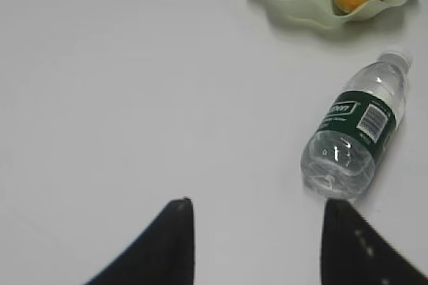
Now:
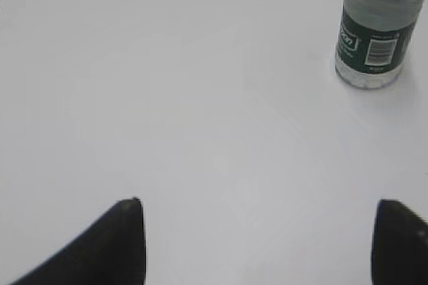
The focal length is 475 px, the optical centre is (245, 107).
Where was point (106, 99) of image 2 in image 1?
[69, 155]
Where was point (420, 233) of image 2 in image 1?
on the gripper
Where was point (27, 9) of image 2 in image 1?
out of view
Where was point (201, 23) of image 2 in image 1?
[163, 81]
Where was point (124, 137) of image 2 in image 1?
[88, 191]
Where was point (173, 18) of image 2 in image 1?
[135, 78]
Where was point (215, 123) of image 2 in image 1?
[178, 173]
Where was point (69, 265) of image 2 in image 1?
on the gripper
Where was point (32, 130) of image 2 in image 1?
out of view
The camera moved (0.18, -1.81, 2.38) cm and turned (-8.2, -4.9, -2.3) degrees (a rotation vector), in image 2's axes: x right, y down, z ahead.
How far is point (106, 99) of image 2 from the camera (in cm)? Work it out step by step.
Match in image 1: (69, 155)
Lens distortion: small
Corrected for the turn = (69, 155) rotated by (8.2, 4.9, 2.3) degrees = (114, 80)
Parallax in y = 80 − 99 = -19 px
Pixels from centre = 80 − 107 = -27 px
Depth = (focal length × move down − pixels from centre × move ahead) / parallax = (475 × (-1.81) − (-27) × 2.38) / (-19) = (-859.75 − (-64.26)) / (-19) = -795.49 / (-19) = 41.9 cm
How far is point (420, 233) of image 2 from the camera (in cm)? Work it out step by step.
Match in image 1: it moves with the camera, so can't triangulate
Depth by eye ≈ 9.8 cm
